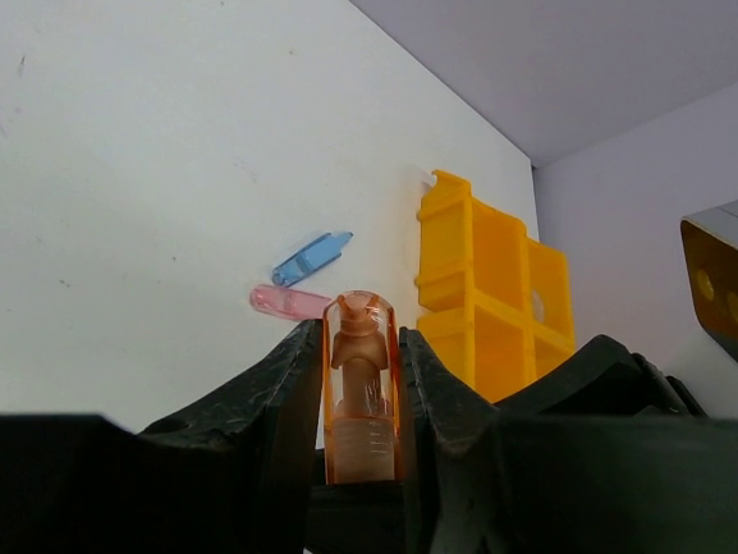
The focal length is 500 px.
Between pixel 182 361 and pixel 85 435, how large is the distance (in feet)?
1.155

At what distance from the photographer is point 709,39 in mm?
663

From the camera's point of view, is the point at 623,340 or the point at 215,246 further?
the point at 623,340

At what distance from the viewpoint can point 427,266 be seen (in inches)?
22.87

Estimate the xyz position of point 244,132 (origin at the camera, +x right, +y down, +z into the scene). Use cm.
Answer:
(-11.3, -13.2, 46.2)

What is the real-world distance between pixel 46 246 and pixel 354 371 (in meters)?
0.271

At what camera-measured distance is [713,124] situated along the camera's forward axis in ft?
2.439

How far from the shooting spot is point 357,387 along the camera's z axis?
0.490ft

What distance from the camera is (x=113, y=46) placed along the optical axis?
39.2 cm

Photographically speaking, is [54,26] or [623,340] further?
[623,340]

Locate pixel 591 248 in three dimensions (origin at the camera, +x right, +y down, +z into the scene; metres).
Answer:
(0.372, -0.047, 0.830)

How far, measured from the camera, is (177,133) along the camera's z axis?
411 mm

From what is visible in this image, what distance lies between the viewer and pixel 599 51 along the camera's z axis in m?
0.691

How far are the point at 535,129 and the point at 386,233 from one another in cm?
43.1

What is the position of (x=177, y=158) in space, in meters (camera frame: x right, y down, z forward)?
(-0.154, -0.095, 0.405)

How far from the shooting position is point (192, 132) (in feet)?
1.385

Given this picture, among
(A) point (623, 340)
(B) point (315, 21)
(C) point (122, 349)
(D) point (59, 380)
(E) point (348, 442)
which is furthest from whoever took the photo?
(A) point (623, 340)

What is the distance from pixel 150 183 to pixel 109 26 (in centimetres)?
12.9

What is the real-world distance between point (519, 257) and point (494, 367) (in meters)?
0.141

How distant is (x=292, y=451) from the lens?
9.9 centimetres

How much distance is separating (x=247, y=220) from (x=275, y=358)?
341 millimetres

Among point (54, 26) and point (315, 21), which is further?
point (315, 21)

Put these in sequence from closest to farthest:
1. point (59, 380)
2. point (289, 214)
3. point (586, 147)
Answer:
point (59, 380), point (289, 214), point (586, 147)
